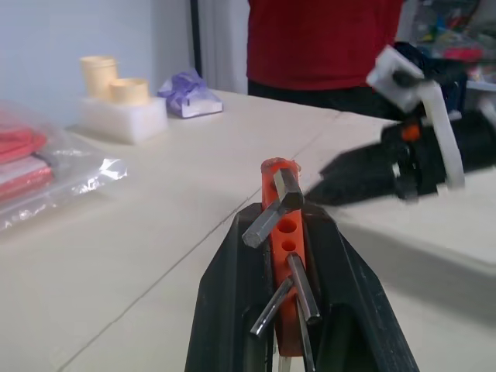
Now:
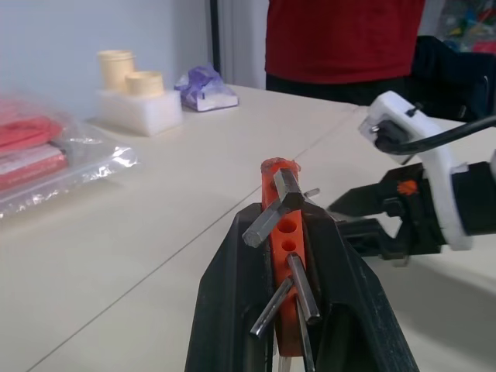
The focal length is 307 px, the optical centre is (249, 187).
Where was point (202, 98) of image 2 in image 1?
[187, 104]
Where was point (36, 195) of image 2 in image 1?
[23, 211]
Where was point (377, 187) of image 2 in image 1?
moved
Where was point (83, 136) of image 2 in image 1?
[70, 149]
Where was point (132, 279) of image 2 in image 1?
[130, 295]
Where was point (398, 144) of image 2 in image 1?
moved
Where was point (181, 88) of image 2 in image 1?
[165, 94]
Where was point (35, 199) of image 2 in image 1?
[22, 215]
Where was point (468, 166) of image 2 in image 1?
moved
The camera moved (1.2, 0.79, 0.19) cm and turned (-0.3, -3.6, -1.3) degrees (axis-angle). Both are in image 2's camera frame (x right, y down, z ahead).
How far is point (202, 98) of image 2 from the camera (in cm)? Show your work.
In image 1: (187, 104)
Lens distortion: small
Corrected for the turn = (187, 104) rotated by (0.3, 3.6, 1.3) degrees = (209, 102)
Disparity in x = 209 − 202 = 7 px, too small to triangulate
Estimated depth ≈ 55.5 cm
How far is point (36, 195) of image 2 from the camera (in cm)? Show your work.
In image 1: (23, 211)
Lens distortion: small
Corrected for the turn = (23, 211) rotated by (0.3, 3.6, 1.3) degrees = (51, 204)
Disparity in x = 51 − 36 = 15 px
Pixels from centre = 51 − 249 = -198 px
Depth = (focal length × move right − pixels from centre × move ahead) ÷ disparity = (307 × 1.2 − (-198) × 0.19) ÷ 15 = (368.4 − (-37.62)) ÷ 15 = 406.02 ÷ 15 = 27.1 cm
